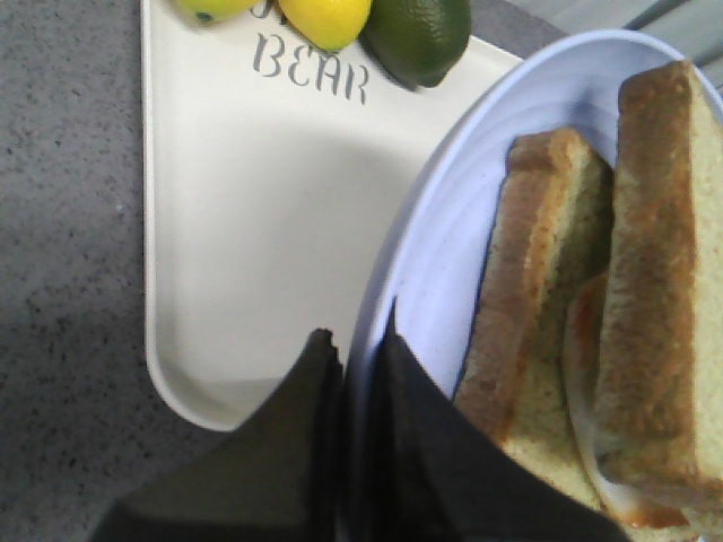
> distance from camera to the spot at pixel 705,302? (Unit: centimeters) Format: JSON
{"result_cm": 13.8}
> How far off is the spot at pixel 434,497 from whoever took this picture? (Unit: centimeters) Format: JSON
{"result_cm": 6.0}
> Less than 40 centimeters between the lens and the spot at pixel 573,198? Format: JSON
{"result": true}
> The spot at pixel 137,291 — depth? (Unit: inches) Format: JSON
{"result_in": 9.0}
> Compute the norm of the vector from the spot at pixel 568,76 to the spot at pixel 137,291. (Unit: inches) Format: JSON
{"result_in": 7.2}
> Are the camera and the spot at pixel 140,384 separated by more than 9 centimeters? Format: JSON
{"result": true}
